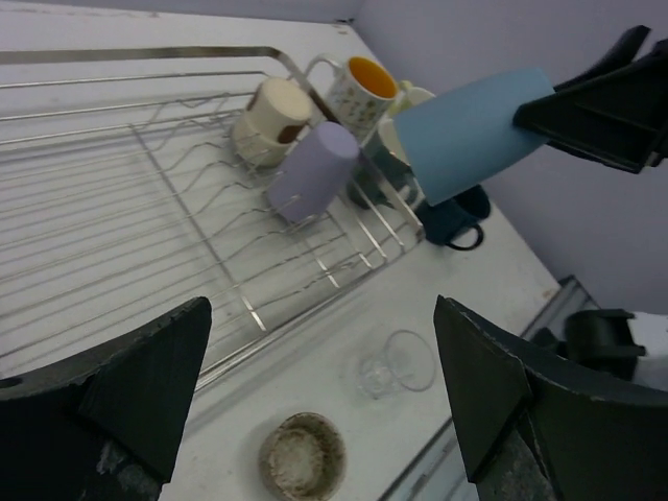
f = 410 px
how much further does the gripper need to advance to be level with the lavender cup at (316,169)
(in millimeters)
Looks like 272 mm.
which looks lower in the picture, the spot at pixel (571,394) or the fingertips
In the picture, the spot at pixel (571,394) appears lower than the fingertips.
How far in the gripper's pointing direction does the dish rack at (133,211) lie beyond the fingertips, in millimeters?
About 237 mm, forward only.
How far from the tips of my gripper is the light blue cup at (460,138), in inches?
8 in, roughly.
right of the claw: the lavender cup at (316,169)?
no
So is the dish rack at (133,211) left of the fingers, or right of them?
I'd say left.
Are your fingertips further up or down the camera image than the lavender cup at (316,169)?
In the camera image, the fingertips appear further down.
